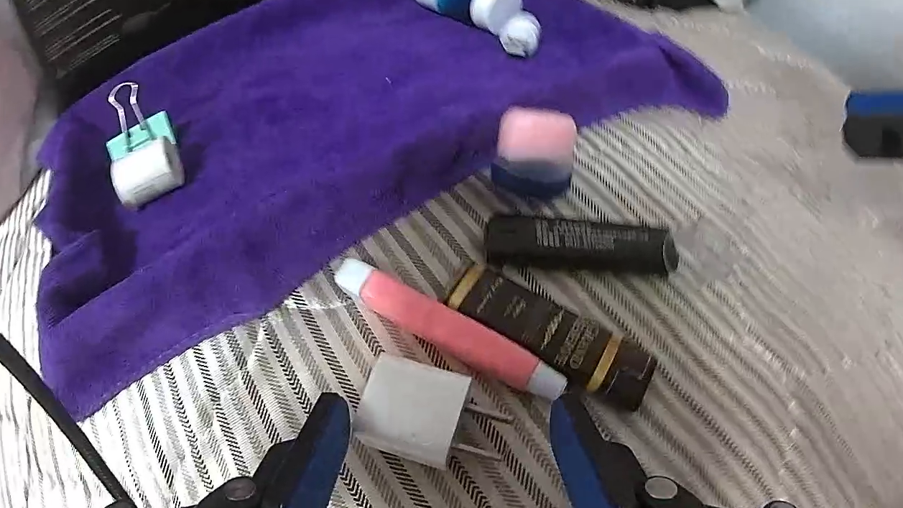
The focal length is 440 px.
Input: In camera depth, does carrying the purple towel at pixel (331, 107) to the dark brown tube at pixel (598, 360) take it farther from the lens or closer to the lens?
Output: closer
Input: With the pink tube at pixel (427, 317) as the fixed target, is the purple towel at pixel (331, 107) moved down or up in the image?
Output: down
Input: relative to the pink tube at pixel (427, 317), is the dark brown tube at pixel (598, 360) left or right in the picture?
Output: right
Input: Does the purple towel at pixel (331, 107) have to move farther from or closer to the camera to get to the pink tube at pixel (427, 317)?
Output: closer
